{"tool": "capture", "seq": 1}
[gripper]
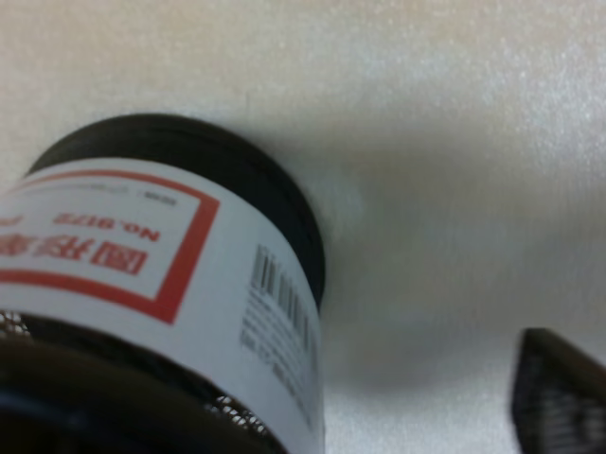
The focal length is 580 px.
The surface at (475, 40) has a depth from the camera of 132 millimeters.
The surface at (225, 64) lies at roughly 133 millimeters from the camera.
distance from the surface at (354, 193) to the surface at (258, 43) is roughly 43 millimeters
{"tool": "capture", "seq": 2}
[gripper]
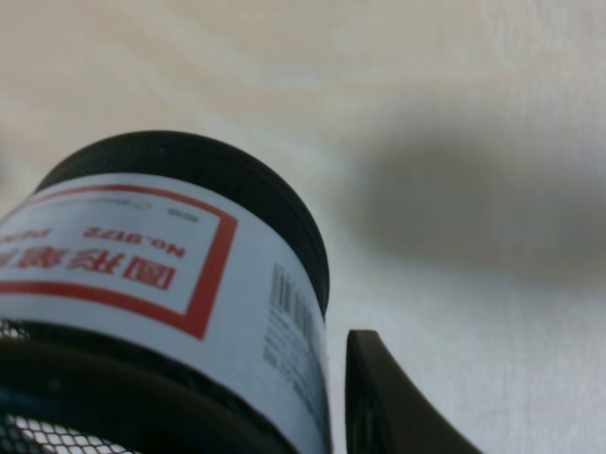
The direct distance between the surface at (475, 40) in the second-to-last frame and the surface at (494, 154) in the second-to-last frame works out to 28 millimeters.
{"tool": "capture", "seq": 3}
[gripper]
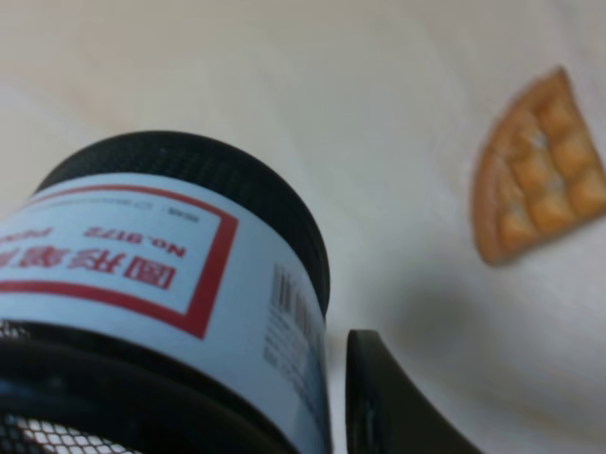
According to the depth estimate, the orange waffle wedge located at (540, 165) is 322 millimeters from the camera.
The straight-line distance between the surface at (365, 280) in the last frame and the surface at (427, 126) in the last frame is 103 millimeters.
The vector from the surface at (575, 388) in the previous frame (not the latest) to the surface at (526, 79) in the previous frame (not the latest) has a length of 170 millimeters.
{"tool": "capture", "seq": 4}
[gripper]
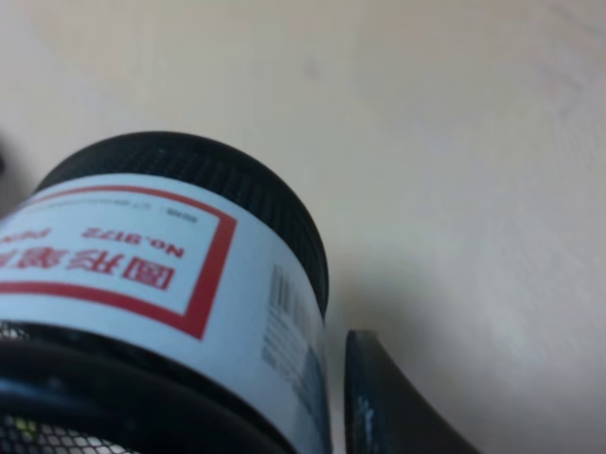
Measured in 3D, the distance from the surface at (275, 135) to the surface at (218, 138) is 30 millimeters.
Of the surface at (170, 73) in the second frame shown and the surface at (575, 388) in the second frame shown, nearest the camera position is the surface at (170, 73) in the second frame shown.
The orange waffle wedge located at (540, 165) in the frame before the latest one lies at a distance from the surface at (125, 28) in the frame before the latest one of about 256 millimeters.
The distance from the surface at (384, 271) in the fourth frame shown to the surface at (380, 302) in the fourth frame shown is 16 millimeters.
